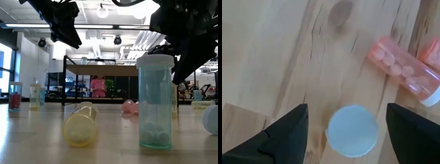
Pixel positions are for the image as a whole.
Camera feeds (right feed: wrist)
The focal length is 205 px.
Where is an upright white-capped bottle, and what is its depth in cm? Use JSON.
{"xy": [353, 130], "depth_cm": 10.6}
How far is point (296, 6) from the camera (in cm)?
17.8
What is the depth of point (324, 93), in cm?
16.8
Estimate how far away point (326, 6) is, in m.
0.179
